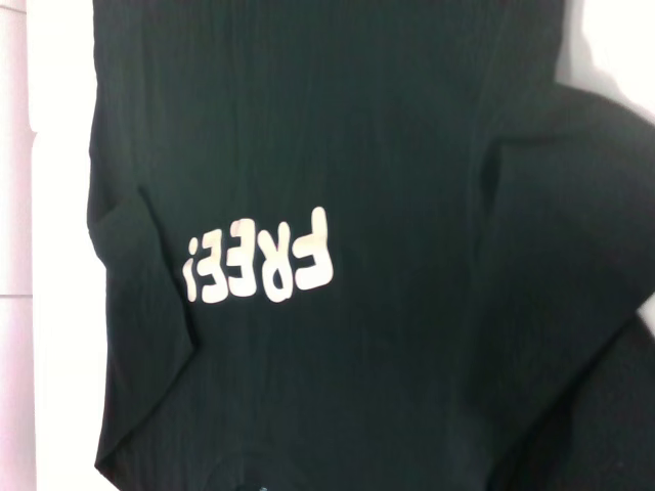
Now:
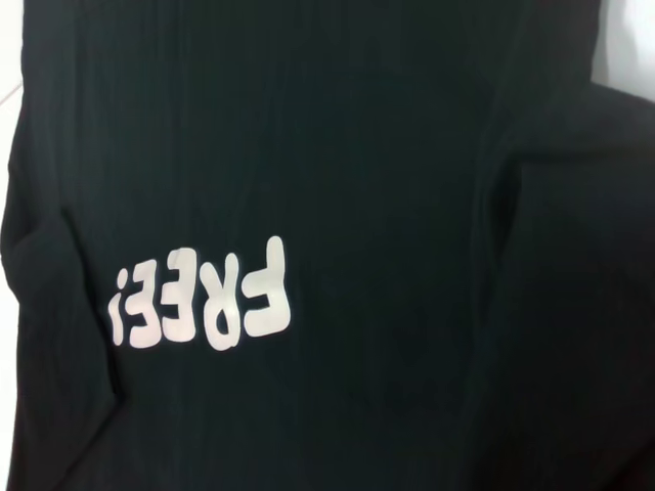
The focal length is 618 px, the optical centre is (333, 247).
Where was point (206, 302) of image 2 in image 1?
[264, 263]
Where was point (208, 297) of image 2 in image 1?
[265, 258]
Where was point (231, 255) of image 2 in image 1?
[283, 223]
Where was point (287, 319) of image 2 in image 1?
[330, 274]
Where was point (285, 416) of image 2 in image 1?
[330, 352]
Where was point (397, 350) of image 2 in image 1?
[416, 295]
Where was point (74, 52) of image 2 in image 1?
[141, 50]
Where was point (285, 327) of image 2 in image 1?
[328, 281]
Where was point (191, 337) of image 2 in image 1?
[253, 292]
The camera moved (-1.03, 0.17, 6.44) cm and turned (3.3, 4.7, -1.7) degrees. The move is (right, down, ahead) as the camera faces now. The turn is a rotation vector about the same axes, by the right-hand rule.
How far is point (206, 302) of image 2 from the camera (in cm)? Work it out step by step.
Match in image 1: (264, 263)
Lens distortion: small
Without the rotation = (264, 263) rotated by (-3.3, -4.7, 1.7) degrees = (211, 296)
Disparity in y = 296 - 302 = -6 px, too small to triangulate
Depth by eye ≈ 33.8 cm
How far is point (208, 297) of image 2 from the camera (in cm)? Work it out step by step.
Match in image 1: (265, 258)
Lens distortion: small
Without the rotation = (265, 258) rotated by (-3.3, -4.7, 1.7) degrees = (212, 291)
Disparity in y = 291 - 297 = -6 px, too small to triangulate
Depth by eye ≈ 33.8 cm
